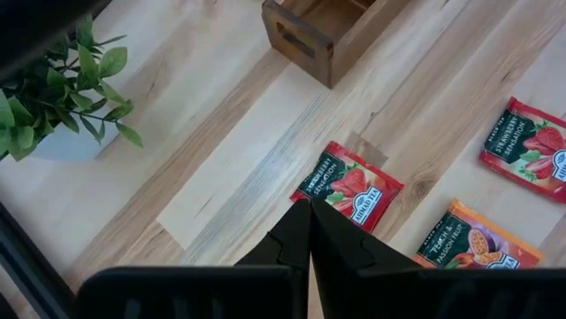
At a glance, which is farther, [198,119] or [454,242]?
[198,119]

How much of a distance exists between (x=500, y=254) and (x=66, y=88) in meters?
0.35

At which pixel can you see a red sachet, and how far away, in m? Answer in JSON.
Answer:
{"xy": [347, 187], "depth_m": 0.250}

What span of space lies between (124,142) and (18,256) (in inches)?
5.70

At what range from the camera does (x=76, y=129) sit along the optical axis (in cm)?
23.0

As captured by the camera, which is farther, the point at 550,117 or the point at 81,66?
the point at 550,117

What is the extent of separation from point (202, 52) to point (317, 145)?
0.16 metres

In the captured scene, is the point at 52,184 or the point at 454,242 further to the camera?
the point at 52,184

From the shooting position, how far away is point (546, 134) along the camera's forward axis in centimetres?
23.5

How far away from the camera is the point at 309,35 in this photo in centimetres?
21.8

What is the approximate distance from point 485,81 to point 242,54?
230 mm

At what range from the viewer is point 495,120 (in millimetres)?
246

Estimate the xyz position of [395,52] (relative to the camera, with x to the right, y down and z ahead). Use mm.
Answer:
(106, -104, 271)

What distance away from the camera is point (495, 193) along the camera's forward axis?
0.23 m

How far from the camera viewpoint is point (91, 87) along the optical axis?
8.86 inches

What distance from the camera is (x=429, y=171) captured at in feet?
0.81

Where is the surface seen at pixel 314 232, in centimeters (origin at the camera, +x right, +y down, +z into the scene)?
(0.9, 2.1, 8.7)

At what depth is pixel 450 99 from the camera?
10.05 inches
